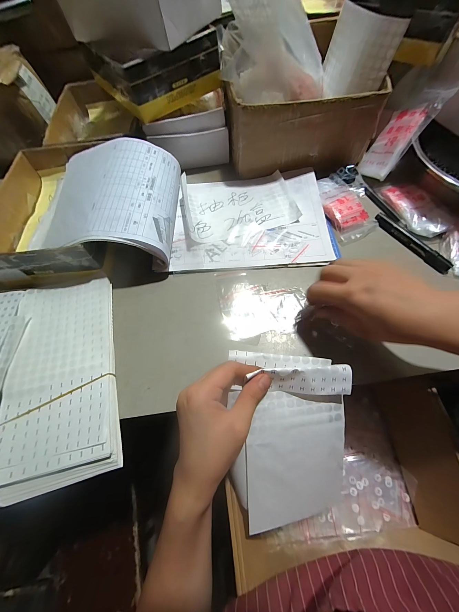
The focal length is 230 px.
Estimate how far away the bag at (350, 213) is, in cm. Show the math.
Edge pixels: (333, 174), (359, 239)
Real size ≈ 12.1 cm
Size in pixels = sqrt((359 - 333)^2 + (239 - 174)^2) = 70 px
Depth = focal length * real size / size in pixels = 230 * 12.1 / 70 = 39.8 cm
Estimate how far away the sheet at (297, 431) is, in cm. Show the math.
Edge pixels: (257, 352), (257, 535)
Real size ≈ 21.6 cm
Size in pixels = 535 - 352 = 183 px
Depth = focal length * real size / size in pixels = 230 * 21.6 / 183 = 27.1 cm
